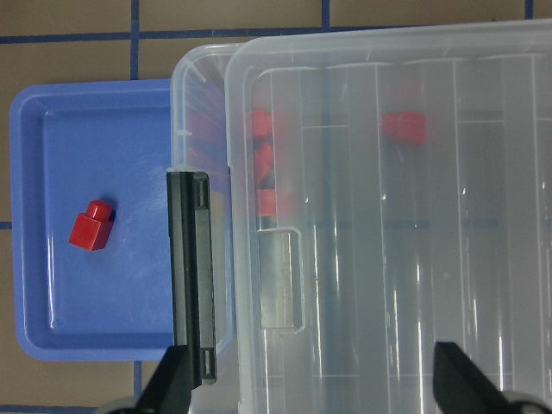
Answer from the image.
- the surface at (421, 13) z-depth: 18.9 inches
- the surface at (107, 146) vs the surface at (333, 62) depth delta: 6.6 inches
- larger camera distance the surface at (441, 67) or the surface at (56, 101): The surface at (56, 101)
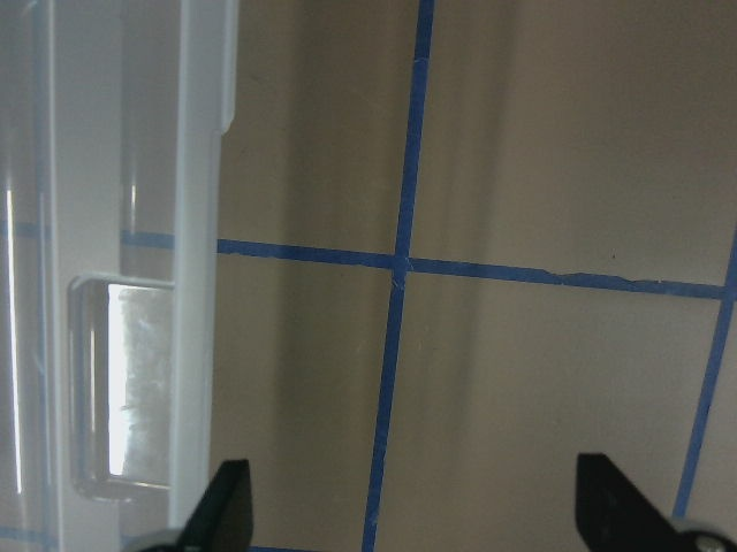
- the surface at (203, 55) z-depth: 6.9 inches
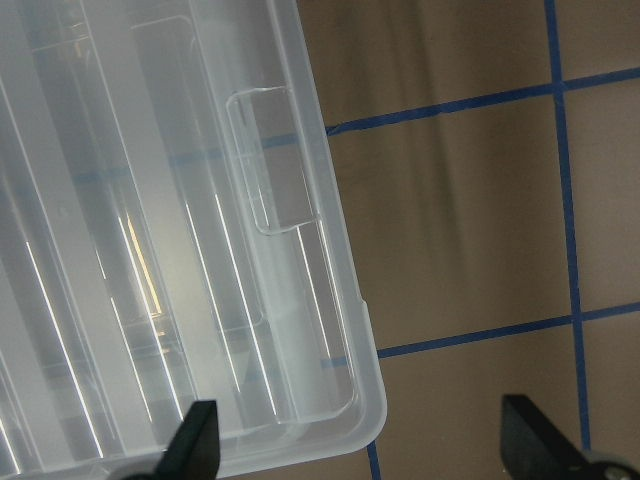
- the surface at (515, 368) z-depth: 19.9 inches
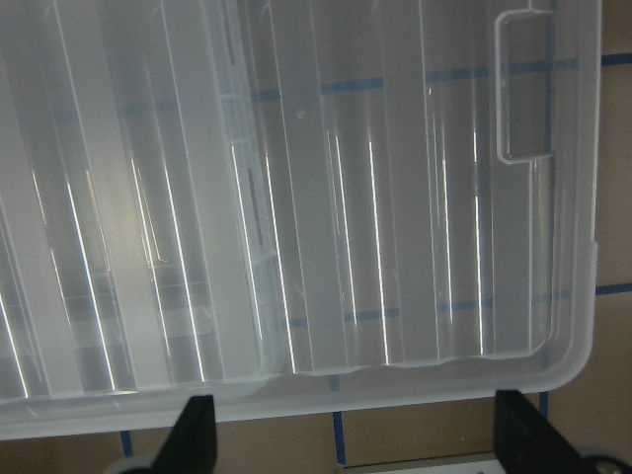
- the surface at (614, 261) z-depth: 19.7 inches
